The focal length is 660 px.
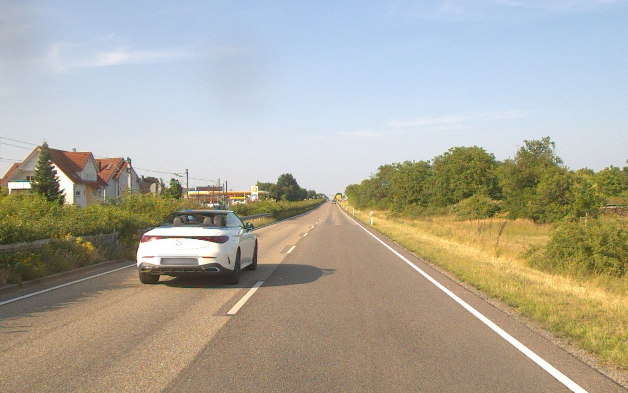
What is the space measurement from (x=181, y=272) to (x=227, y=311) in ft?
5.04

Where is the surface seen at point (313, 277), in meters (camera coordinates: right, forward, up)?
(-0.01, 13.81, -1.62)

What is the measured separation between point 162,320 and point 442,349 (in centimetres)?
380

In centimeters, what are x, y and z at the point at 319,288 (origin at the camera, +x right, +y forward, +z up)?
(11, 1211, -160)

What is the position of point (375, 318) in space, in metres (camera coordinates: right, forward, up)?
(0.84, 8.90, -1.58)

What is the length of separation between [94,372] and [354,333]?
9.99 ft

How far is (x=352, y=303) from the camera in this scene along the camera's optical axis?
1016cm

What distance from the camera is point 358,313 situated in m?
9.40

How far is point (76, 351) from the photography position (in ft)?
22.8

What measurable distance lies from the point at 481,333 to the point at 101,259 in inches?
426

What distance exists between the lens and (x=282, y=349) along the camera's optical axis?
698 centimetres

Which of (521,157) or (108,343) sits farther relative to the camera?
(521,157)

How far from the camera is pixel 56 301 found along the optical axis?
34.1 ft

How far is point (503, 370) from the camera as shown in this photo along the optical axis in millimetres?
6168

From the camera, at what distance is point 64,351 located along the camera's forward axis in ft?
22.9

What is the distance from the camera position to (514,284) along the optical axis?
42.6 feet

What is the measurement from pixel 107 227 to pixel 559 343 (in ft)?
43.0

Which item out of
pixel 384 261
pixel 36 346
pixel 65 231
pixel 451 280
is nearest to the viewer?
pixel 36 346

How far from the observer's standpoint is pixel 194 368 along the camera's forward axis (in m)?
6.21

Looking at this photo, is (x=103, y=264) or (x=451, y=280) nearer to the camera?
(x=451, y=280)

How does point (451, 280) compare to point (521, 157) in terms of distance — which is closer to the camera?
point (451, 280)

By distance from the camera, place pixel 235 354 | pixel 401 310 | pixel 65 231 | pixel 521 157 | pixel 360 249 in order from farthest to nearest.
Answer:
pixel 521 157, pixel 360 249, pixel 65 231, pixel 401 310, pixel 235 354

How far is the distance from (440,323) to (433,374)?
2.64 m
